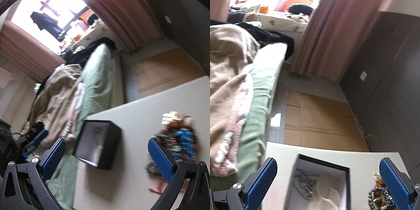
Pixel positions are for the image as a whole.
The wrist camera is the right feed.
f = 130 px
Input: how far between the black open box at pixel (318, 194) and the green sheet at pixel (256, 110)
Output: 0.280 meters.
Input: Distance of the pale table at pixel (364, 160) from the lens?
Output: 0.320 meters.
Input: Work out which of the black open box at pixel (318, 194) and the green sheet at pixel (256, 110) is closer to the camera.
Output: The black open box.
Input: Which is closest to the camera between point (357, 49) and point (337, 140)?
Output: Point (337, 140).
Input: distance from camera to point (291, 67)?
Output: 1.492 meters.
